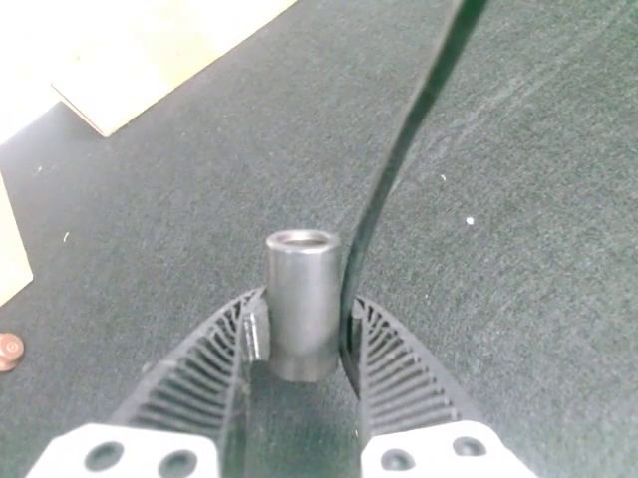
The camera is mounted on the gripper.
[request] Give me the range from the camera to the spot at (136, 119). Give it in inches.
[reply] Around 13.0 in.
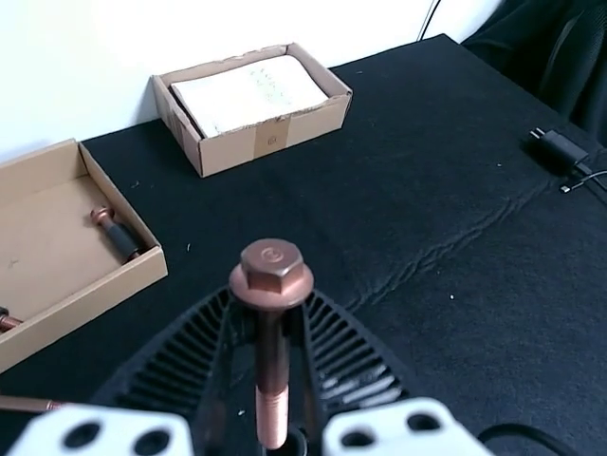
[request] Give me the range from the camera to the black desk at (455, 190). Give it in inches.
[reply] Around 17.8 in.
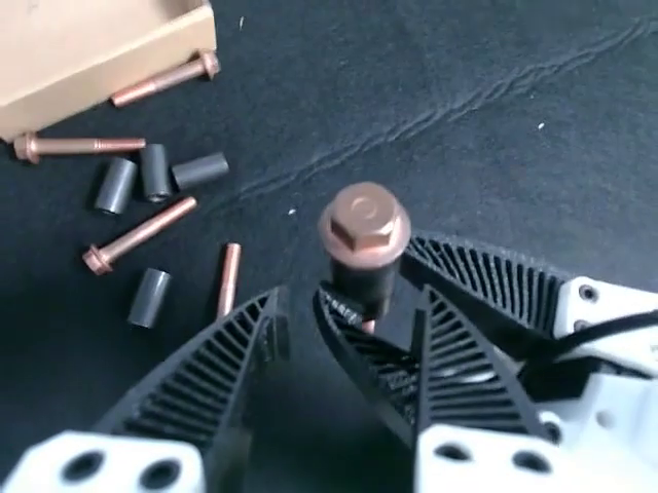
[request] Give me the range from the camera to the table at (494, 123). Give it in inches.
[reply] Around 13.7 in.
